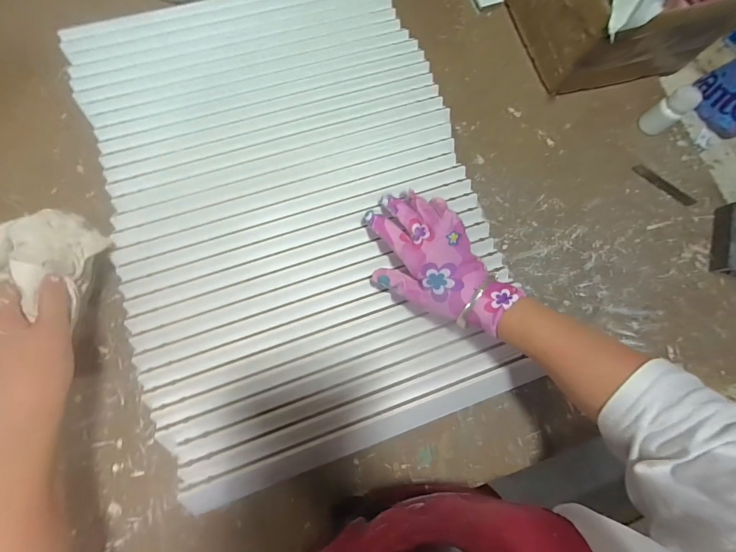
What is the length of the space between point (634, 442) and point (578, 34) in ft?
1.617

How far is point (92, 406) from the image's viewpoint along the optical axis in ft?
1.268

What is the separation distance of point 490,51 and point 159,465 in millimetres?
714

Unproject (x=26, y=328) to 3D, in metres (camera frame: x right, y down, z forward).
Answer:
(-0.280, 0.043, 0.281)

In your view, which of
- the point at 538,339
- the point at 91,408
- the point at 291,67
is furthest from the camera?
the point at 291,67

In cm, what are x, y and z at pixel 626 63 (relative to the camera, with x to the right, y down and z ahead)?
(37.6, -31.0, 49.9)

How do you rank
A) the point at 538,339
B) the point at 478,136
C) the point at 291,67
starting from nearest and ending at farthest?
the point at 538,339 → the point at 291,67 → the point at 478,136

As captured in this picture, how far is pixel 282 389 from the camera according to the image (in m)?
0.388

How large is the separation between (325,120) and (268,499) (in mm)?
458

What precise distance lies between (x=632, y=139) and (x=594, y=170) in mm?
102

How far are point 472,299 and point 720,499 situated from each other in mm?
207

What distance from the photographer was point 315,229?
1.388 ft

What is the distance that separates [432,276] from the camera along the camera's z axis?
0.357 metres

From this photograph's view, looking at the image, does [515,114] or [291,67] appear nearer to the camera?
[291,67]

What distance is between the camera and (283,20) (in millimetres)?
468

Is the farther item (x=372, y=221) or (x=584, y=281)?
(x=584, y=281)

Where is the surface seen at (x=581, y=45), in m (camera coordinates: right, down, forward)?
(0.283, -0.306, 0.455)

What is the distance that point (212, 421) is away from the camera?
367 mm

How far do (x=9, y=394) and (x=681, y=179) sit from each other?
82.5 centimetres

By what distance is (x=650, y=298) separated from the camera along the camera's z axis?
468 mm

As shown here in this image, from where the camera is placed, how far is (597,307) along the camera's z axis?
457mm

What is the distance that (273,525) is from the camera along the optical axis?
375 millimetres

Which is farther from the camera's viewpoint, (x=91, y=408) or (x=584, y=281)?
(x=584, y=281)
